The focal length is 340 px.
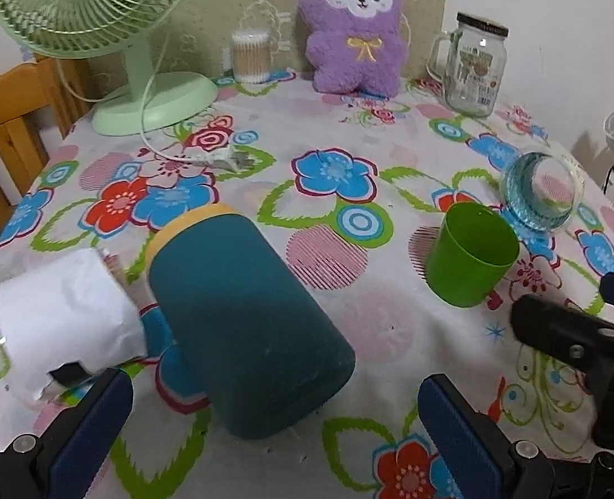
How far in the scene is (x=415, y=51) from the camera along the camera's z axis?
1.572ft

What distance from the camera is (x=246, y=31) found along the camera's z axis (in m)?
0.417

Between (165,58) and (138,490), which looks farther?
(165,58)

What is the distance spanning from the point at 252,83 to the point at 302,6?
13.5cm

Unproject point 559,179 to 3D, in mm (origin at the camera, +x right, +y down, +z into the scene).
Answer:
(312, -91, 333)

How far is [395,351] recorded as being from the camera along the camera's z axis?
7.17 inches

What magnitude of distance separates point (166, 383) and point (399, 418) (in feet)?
0.408

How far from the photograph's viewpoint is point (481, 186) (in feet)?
0.982

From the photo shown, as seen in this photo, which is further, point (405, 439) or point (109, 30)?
point (109, 30)

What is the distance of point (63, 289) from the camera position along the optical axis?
0.412 ft

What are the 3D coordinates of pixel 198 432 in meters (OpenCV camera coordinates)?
(-0.052, 0.090, 0.146)

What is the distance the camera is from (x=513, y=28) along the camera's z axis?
43.9 cm

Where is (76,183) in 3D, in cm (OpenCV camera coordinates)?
(-22.8, -7.1, 28.3)

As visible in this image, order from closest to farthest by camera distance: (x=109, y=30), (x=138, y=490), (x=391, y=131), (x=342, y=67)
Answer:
(x=138, y=490), (x=109, y=30), (x=391, y=131), (x=342, y=67)

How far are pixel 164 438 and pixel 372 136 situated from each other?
326 millimetres

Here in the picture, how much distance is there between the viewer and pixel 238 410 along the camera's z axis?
0.383ft

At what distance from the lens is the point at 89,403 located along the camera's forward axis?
0.248ft

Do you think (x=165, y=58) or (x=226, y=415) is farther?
(x=165, y=58)

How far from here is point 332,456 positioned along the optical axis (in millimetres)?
142

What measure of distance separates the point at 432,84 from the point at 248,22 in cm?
30.5

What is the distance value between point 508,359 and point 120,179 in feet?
1.133

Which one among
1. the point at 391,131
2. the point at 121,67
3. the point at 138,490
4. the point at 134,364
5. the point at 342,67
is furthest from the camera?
the point at 121,67

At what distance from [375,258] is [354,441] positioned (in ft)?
0.395
